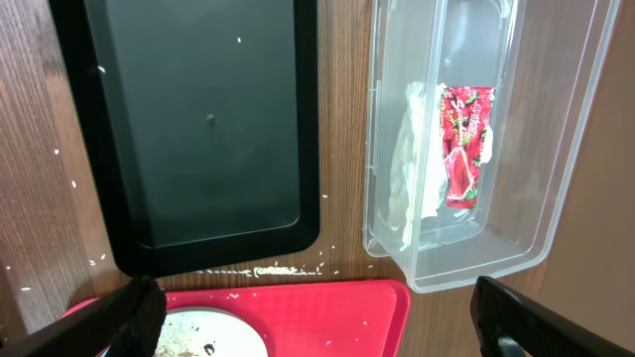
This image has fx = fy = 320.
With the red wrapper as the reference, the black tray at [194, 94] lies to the left in the picture.
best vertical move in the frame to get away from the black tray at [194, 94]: down
